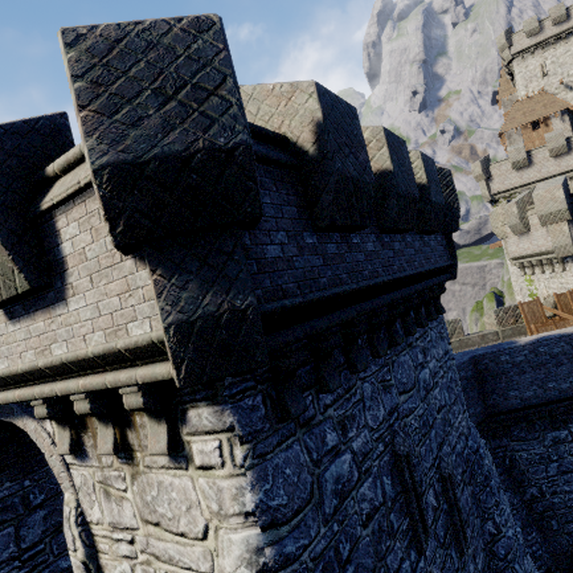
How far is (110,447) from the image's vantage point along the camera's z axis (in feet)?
16.8

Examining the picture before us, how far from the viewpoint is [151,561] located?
5200mm

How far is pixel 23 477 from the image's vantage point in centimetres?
812

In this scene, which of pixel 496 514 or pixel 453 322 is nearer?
pixel 496 514

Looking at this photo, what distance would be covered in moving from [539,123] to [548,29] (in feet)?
31.7

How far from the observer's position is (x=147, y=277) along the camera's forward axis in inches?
158

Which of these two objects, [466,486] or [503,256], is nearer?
[466,486]

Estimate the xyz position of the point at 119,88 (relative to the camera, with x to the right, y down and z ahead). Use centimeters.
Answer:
(-138, -163, 352)

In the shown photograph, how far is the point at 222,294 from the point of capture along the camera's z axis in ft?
12.8

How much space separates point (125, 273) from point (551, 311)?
22.7m

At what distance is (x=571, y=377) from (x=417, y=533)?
13954mm

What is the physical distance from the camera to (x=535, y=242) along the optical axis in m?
24.0

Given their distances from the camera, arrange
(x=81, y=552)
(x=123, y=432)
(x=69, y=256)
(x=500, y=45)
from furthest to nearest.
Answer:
(x=500, y=45)
(x=81, y=552)
(x=123, y=432)
(x=69, y=256)

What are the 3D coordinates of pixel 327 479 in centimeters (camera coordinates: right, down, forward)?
(52, 251, 542)

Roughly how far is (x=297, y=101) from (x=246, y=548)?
528 cm

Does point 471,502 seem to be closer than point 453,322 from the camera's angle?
Yes

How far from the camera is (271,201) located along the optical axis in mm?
4854

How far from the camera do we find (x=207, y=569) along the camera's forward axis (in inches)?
184

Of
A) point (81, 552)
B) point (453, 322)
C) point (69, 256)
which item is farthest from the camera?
point (453, 322)

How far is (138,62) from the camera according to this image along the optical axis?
357 cm

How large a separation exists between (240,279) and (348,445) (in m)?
3.46

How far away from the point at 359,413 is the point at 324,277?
7.98ft

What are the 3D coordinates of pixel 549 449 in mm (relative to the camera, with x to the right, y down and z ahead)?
(11155, 6941, 17969)
